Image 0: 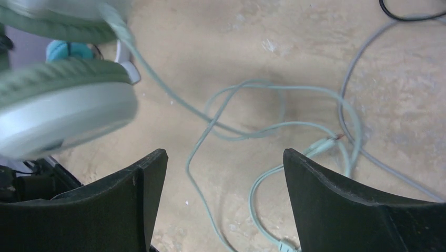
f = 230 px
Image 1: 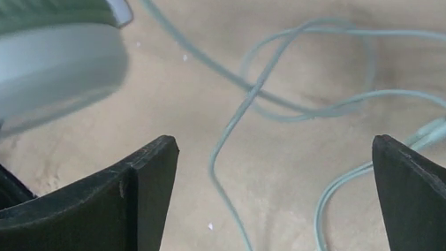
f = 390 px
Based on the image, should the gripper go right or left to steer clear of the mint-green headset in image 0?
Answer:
right
